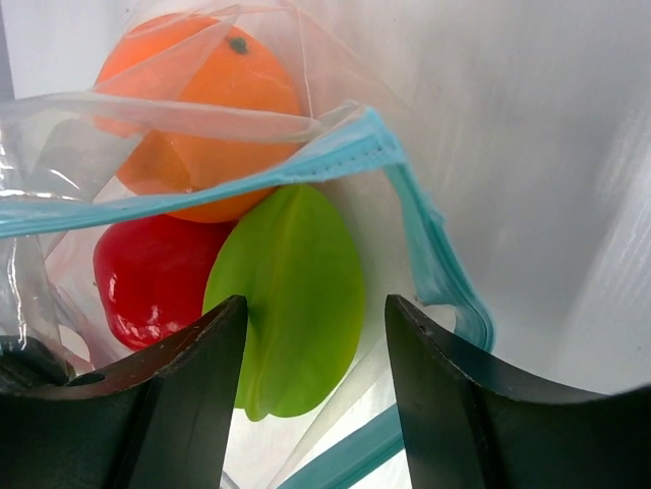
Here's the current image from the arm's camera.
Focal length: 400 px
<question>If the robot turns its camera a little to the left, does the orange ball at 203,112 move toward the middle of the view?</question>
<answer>Yes</answer>
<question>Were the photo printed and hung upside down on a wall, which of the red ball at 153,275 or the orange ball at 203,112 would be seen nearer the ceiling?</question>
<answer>The red ball</answer>
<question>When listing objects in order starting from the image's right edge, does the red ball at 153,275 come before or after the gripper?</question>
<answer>After</answer>
